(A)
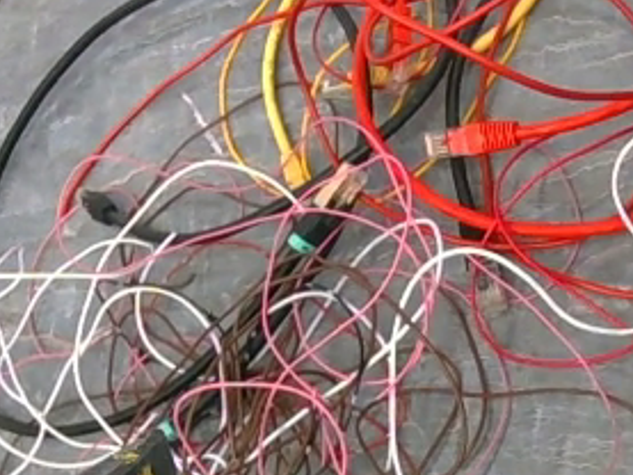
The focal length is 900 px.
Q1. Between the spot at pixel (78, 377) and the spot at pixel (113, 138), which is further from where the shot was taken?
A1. The spot at pixel (113, 138).

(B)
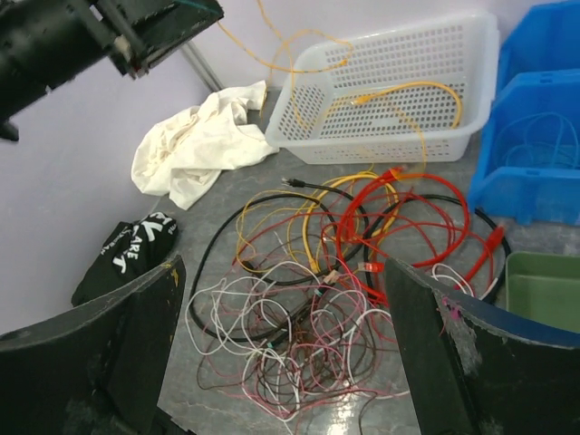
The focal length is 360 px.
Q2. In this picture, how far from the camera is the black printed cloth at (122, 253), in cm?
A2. Around 70.2 cm.

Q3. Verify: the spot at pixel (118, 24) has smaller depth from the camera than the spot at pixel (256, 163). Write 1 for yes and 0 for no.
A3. 1

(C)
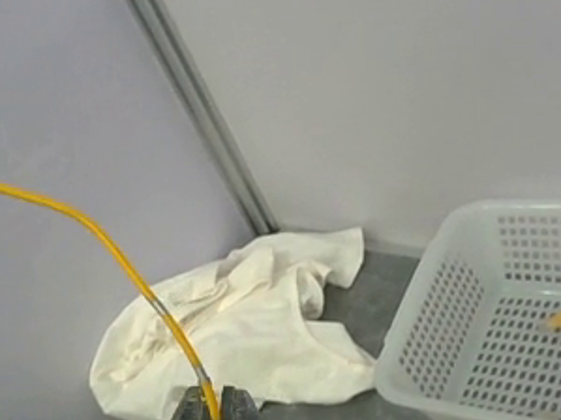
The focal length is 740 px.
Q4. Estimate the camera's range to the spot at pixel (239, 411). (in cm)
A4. Around 12.5 cm.

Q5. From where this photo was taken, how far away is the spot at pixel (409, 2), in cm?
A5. Around 72.5 cm.

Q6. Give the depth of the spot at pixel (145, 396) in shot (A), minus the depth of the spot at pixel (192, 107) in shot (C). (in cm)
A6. -54.8 cm.

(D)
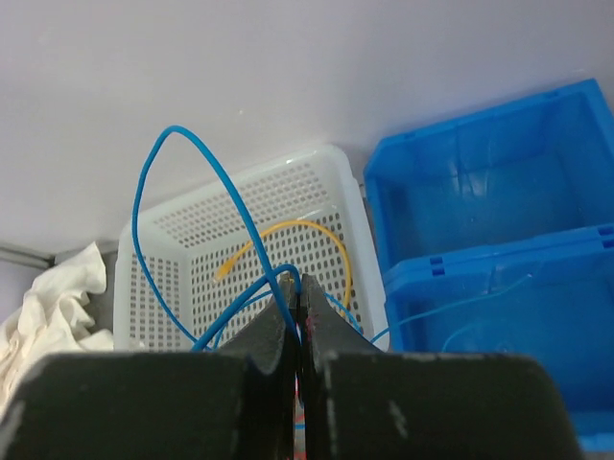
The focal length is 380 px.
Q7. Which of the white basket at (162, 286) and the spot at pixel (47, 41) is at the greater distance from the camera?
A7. The white basket at (162, 286).

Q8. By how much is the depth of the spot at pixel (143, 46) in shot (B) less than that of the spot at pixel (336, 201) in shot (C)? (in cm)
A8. 72.1 cm.

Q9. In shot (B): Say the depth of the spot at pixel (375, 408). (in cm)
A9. Around 42.4 cm.

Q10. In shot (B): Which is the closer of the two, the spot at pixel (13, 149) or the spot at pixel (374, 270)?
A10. The spot at pixel (374, 270).

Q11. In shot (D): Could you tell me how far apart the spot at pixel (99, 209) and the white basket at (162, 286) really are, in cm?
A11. Around 16.4 cm.

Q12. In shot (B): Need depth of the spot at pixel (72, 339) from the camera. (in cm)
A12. Around 7.3 cm.

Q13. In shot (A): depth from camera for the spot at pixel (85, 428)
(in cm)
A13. Around 44.1 cm.

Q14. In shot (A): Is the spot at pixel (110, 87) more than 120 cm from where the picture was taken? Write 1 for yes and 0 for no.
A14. 0

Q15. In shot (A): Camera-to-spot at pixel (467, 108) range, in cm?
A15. Around 41.1 cm.

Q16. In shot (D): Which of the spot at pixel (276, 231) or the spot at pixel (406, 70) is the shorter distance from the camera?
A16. The spot at pixel (406, 70).

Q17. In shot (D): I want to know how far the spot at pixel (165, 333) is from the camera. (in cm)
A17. Around 52.9 cm.

